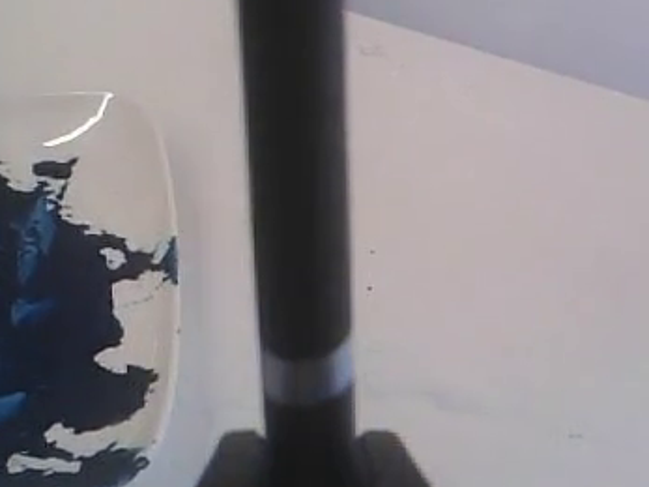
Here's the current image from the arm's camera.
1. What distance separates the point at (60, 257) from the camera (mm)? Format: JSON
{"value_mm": 416}
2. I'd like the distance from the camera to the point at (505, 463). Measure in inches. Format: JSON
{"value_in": 14.5}
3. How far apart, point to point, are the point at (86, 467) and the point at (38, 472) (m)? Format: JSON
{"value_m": 0.019}
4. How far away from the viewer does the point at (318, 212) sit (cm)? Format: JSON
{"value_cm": 8.4}
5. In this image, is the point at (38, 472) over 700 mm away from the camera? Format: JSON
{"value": false}
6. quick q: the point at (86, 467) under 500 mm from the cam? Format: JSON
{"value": true}
